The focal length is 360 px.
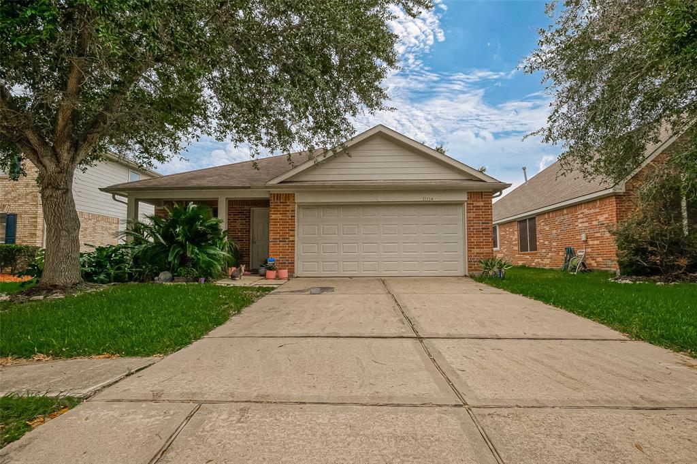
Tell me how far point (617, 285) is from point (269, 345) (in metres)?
8.41

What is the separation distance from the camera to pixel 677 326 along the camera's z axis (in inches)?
170

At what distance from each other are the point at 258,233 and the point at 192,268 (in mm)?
3717

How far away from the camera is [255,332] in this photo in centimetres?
432

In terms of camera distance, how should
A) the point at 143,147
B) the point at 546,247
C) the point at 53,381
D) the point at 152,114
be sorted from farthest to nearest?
the point at 546,247
the point at 143,147
the point at 152,114
the point at 53,381

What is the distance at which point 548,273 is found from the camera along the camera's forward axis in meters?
12.6

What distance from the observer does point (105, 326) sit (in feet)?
14.3

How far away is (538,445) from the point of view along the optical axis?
1.97 metres

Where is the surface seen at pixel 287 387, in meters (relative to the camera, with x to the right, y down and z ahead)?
(-0.46, 1.16, 2.69)

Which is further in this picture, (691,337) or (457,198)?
(457,198)

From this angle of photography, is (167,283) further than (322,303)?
Yes

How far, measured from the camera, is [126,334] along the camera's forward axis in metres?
4.07

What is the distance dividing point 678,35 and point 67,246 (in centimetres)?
1146

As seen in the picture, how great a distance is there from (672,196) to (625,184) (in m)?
2.23

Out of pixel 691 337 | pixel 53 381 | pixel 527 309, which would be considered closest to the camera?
pixel 53 381

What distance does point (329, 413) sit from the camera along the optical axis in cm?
230

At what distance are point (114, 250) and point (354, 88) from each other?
7.47 metres

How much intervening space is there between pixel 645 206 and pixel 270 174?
10.9 m

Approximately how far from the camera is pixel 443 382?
9.14ft

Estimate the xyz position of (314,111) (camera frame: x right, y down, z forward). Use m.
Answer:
(-0.78, -2.73, 8.16)

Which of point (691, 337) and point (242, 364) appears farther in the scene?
point (691, 337)

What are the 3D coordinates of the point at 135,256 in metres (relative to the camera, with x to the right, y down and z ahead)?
(-5.53, 0.64, 9.35)

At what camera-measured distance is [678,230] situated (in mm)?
9180
